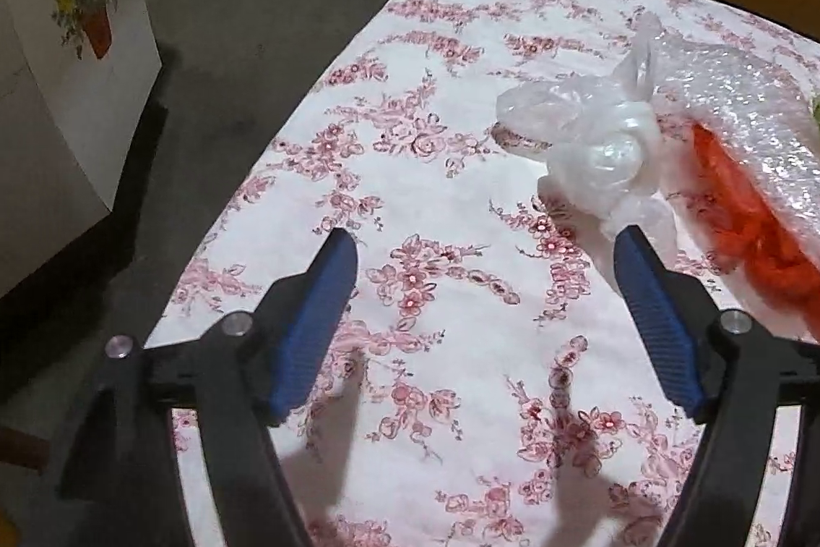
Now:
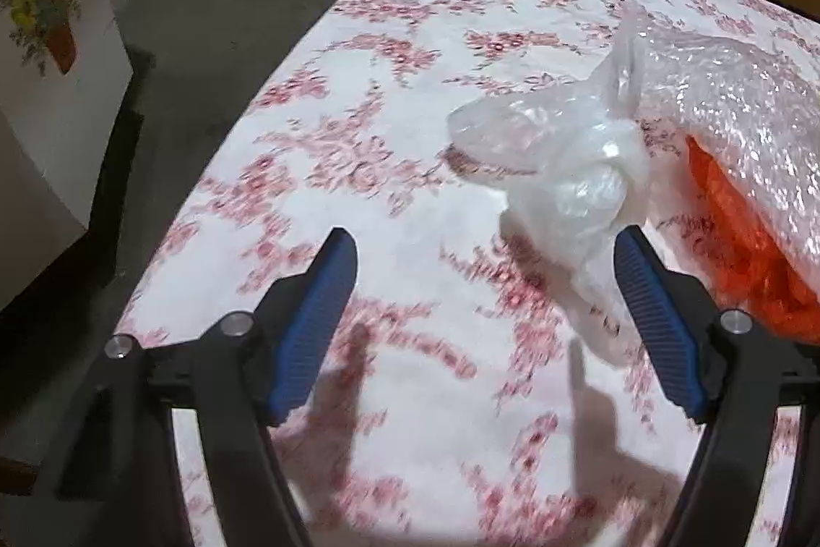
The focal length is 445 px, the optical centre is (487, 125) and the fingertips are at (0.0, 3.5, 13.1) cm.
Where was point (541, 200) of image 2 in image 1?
[576, 159]
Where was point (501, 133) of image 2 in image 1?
[540, 114]
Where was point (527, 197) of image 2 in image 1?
[563, 157]
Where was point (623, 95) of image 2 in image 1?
[641, 82]
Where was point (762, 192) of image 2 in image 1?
[752, 159]
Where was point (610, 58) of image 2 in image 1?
[628, 58]
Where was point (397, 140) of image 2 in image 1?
[451, 118]
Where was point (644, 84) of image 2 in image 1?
[657, 77]
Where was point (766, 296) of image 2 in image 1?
[759, 255]
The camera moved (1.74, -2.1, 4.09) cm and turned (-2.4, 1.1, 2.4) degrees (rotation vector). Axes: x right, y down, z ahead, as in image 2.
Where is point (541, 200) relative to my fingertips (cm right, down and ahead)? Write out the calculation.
In image 1: (576, 159)
Lens distortion: small
Corrected for the turn = (576, 159) rotated by (2.4, -1.1, -2.4) degrees = (568, 137)
Shift in y = 137 - 200 = -63 px
Pixels from centre = 137 - 125 = 12 px
Depth = (focal length * move down - pixels from centre * move ahead) / shift = (445 * (-2.1) - 12 * 4.09) / (-63) = (-934.5 - 49.08) / (-63) = -983.58 / (-63) = 15.6 cm
Right of the camera = (x - centre x) * depth / focal length = (541 - 487) * 15.6 / 445 = 1.9 cm
Down from the camera = (y - centre y) * depth / focal length = (200 - 125) * 15.6 / 445 = 2.6 cm
From the fingertips = (right, down, depth) - fingertips = (1.9, 2.6, 15.6) - (0.0, 3.5, 13.1) = (1.9, -0.9, 2.5) cm
Between the fingers? no
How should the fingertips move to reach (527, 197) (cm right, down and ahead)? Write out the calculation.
In image 1: (563, 157)
Lens distortion: small
Corrected for the turn = (563, 157) rotated by (2.4, -1.1, -2.4) degrees = (555, 135)
Shift in y = 135 - 197 = -62 px
Pixels from centre = 135 - 125 = 10 px
Depth = (focal length * move down - pixels from centre * move ahead) / shift = (445 * (-2.1) - 10 * 4.09) / (-62) = (-934.5 - 40.9) / (-62) = -975.4 / (-62) = 15.7 cm
Right of the camera = (x - centre x) * depth / focal length = (527 - 487) * 15.7 / 445 = 1.4 cm
Down from the camera = (y - centre y) * depth / focal length = (197 - 125) * 15.7 / 445 = 2.5 cm
From the fingertips = (right, down, depth) - fingertips = (1.4, 2.5, 15.7) - (0.0, 3.5, 13.1) = (1.4, -1.0, 2.6) cm
Between the fingers? no
